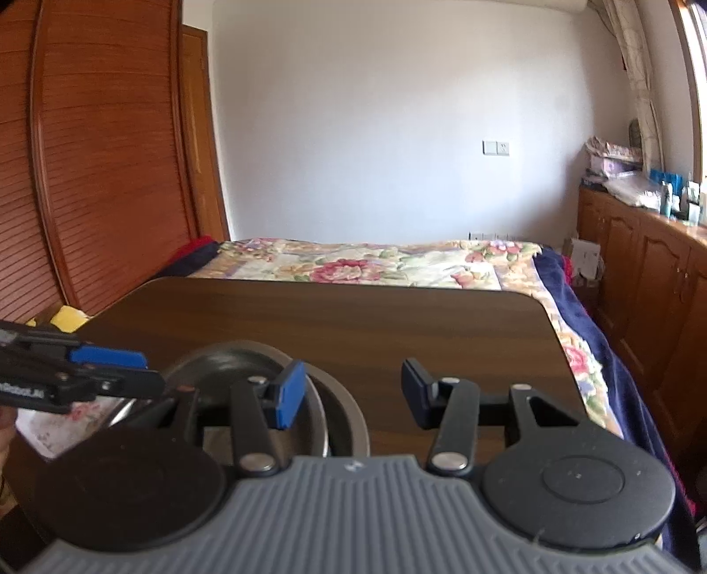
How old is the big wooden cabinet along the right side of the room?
I can't tell its age from a photo.

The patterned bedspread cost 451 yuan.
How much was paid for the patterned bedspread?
451 yuan.

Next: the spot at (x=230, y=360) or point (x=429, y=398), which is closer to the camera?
Point (x=429, y=398).

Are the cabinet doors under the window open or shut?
The cabinet doors are shut.

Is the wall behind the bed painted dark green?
No, that wall is white.

